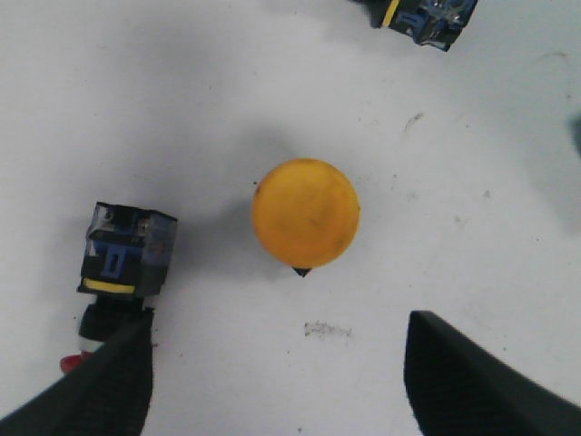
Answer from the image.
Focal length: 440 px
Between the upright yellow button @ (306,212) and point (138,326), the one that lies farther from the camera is the upright yellow button @ (306,212).
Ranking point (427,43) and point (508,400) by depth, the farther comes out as point (427,43).
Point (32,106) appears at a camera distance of 0.247 meters.
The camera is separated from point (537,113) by 0.240 meters.
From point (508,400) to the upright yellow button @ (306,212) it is 0.092 meters.
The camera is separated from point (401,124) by 0.244 meters.
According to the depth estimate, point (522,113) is 0.240 meters from the camera.
